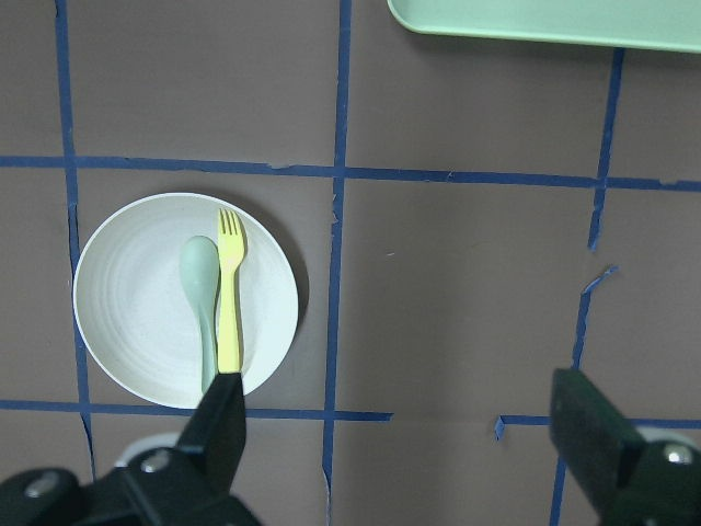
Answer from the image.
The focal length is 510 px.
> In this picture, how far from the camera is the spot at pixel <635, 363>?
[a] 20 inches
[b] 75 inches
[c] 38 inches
[a] 20 inches
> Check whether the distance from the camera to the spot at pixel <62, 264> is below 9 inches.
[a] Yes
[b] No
[b] No
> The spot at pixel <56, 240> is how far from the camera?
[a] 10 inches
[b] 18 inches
[b] 18 inches
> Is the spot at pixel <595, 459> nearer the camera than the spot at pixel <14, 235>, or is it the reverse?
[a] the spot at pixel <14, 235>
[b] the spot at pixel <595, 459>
[b] the spot at pixel <595, 459>
